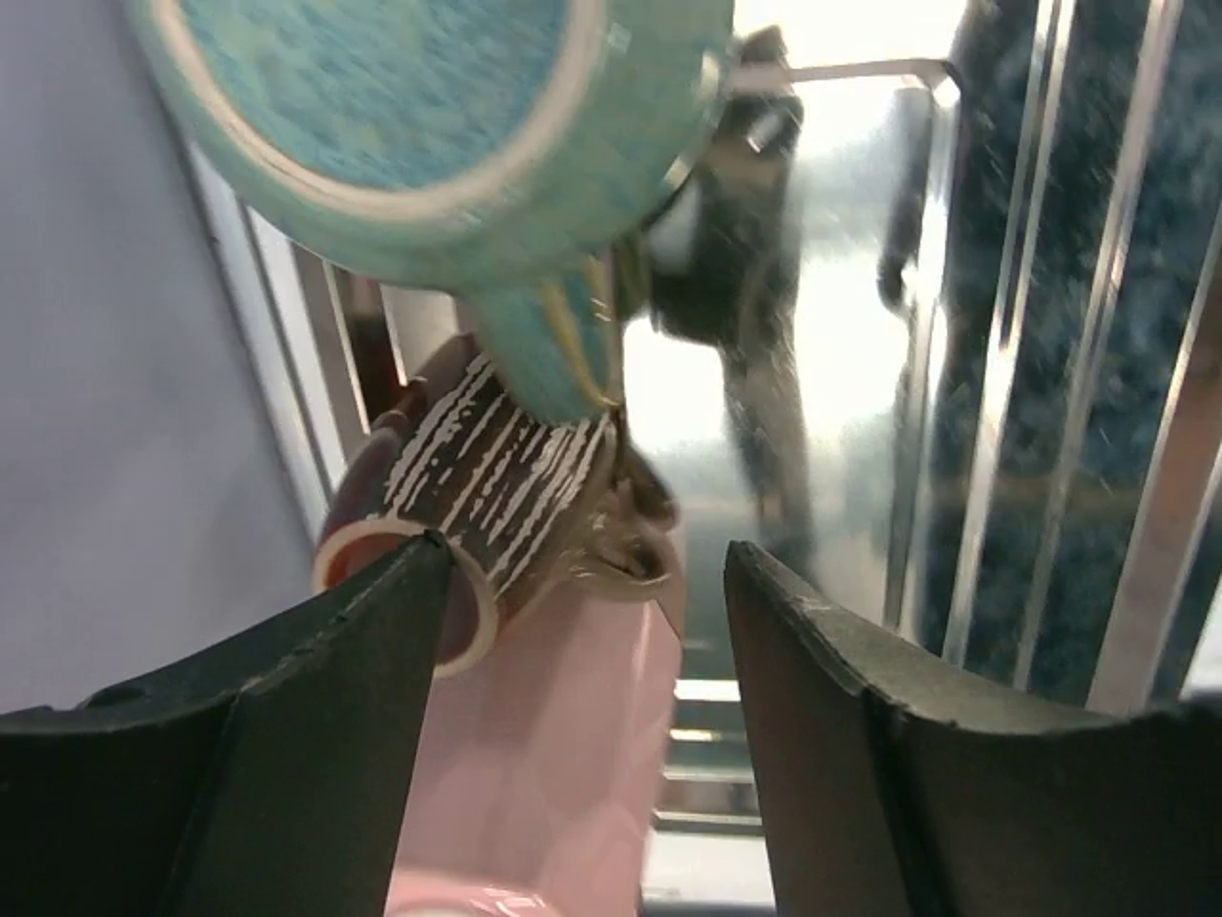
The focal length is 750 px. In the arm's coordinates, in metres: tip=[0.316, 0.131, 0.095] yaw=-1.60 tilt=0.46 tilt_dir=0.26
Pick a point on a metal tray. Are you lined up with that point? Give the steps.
Metal tray: pixel (841, 230)
Where the gripper would land: (619, 445)
Error right in the image: about 0.053 m
Error up in the image: about 0.052 m
Image right, in the arm's axes = (cos(yaw), sin(yaw)) = (cos(-1.60), sin(-1.60)) = (-0.029, -1.000)
Image up, in the arm's axes = (-sin(yaw), cos(yaw)) = (1.000, -0.029)
Move = error right * image right + error up * image up = 0.053 * (-0.029, -1.000) + 0.052 * (1.000, -0.029) = (0.050, -0.055) m
Target = tip + move = (0.316, 0.131) + (0.050, -0.055) = (0.366, 0.076) m
Distance to move = sqrt(0.050^2 + (-0.055)^2) = 0.074 m
Lined up (within 0.02 m)? 0.074 >= 0.02, so no
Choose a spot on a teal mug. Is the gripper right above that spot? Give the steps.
Teal mug: pixel (421, 115)
Where the gripper would land: (619, 445)
Error right in the image: about -0.023 m
Error up in the image: about 0.078 m
Image right, in the arm's axes = (cos(yaw), sin(yaw)) = (cos(-1.60), sin(-1.60)) = (-0.029, -1.000)
Image up, in the arm's axes = (-sin(yaw), cos(yaw)) = (1.000, -0.029)
Move = error right * image right + error up * image up = -0.023 * (-0.029, -1.000) + 0.078 * (1.000, -0.029) = (0.079, 0.021) m
Target = tip + move = (0.316, 0.131) + (0.079, 0.021) = (0.395, 0.152) m
Distance to move = sqrt(0.079^2 + 0.021^2) = 0.082 m
Lined up (within 0.02 m)? 0.082 >= 0.02, so no
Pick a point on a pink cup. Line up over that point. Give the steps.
Pink cup: pixel (554, 765)
Where the gripper would land: (619, 445)
Error right in the image: about -0.008 m
Error up in the image: about -0.063 m
Image right, in the arm's axes = (cos(yaw), sin(yaw)) = (cos(-1.60), sin(-1.60)) = (-0.029, -1.000)
Image up, in the arm's axes = (-sin(yaw), cos(yaw)) = (1.000, -0.029)
Move = error right * image right + error up * image up = -0.008 * (-0.029, -1.000) + (-0.063) * (1.000, -0.029) = (-0.063, 0.010) m
Target = tip + move = (0.316, 0.131) + (-0.063, 0.010) = (0.253, 0.141) m
Distance to move = sqrt((-0.063)^2 + 0.010^2) = 0.064 m
Lined up before the move (within 0.02 m)? 0.064 >= 0.02, so no
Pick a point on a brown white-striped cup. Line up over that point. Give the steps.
Brown white-striped cup: pixel (487, 478)
Where the gripper would land: (619, 445)
Error right in the image: about -0.026 m
Error up in the image: about 0.003 m
Image right, in the arm's axes = (cos(yaw), sin(yaw)) = (cos(-1.60), sin(-1.60)) = (-0.029, -1.000)
Image up, in the arm's axes = (-sin(yaw), cos(yaw)) = (1.000, -0.029)
Move = error right * image right + error up * image up = -0.026 * (-0.029, -1.000) + 0.003 * (1.000, -0.029) = (0.004, 0.026) m
Target = tip + move = (0.316, 0.131) + (0.004, 0.026) = (0.320, 0.157) m
Distance to move = sqrt(0.004^2 + 0.026^2) = 0.026 m
Lined up before the move (within 0.02 m)? 0.026 >= 0.02, so no
